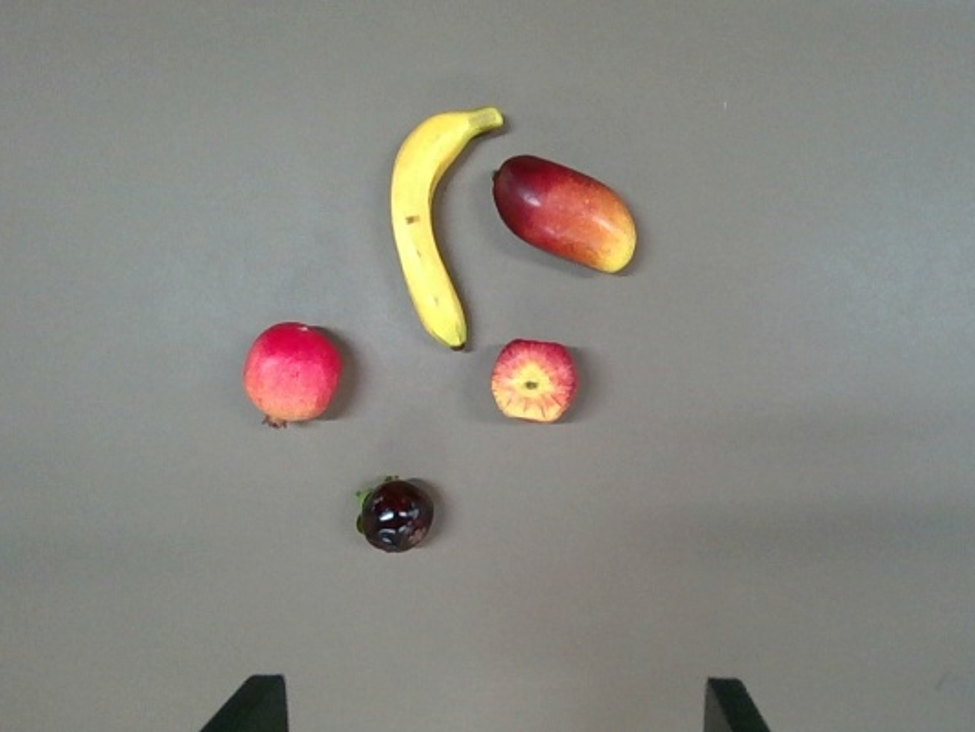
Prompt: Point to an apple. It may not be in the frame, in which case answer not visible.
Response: (x=535, y=379)

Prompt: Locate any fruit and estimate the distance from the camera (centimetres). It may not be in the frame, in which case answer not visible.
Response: (x=396, y=516), 58 cm

